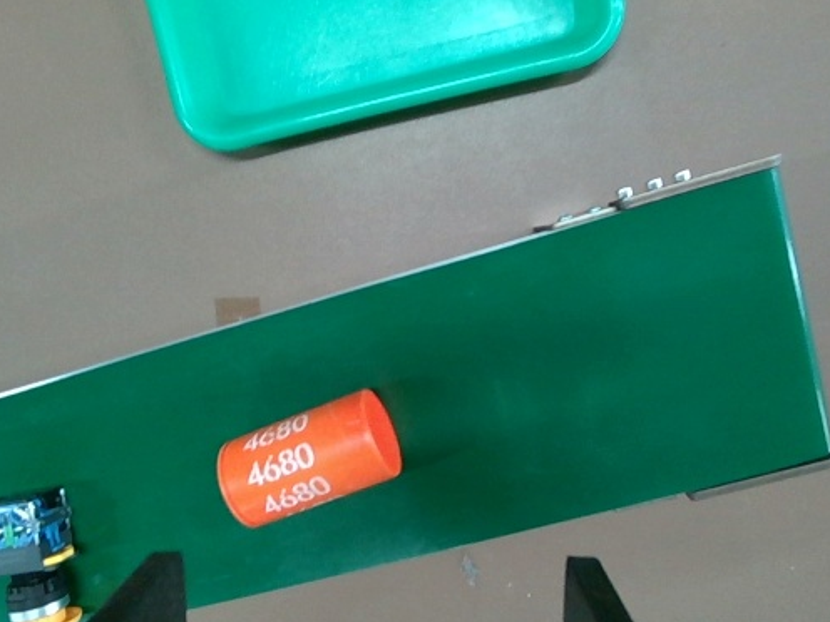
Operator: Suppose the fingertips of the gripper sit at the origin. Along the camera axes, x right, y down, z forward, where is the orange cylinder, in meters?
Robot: (-0.028, -0.009, 0.128)
